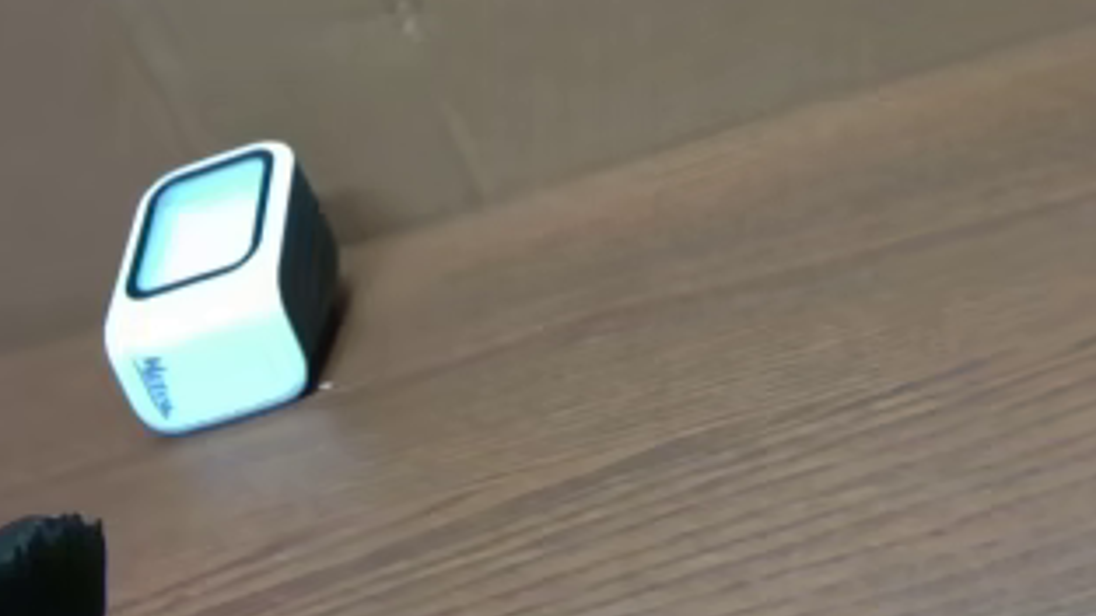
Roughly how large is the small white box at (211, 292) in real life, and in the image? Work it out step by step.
Physical size ≈ 11.2 cm
Endpoints: (106, 327), (335, 251)
Size in the image = √((335 − 106)² + (327 − 251)²) = 241 px
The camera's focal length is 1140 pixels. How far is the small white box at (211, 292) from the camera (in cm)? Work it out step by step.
Depth = focal length × physical size / size in the image = 1140 × 11.2 / 241 = 53.0 cm
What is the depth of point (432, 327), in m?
0.545
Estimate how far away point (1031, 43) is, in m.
0.603
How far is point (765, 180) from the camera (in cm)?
56.5
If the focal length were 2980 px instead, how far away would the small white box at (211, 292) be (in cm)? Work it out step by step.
Depth = focal length × physical size / size in the image = 2980 × 11.2 / 241 = 138.5 cm
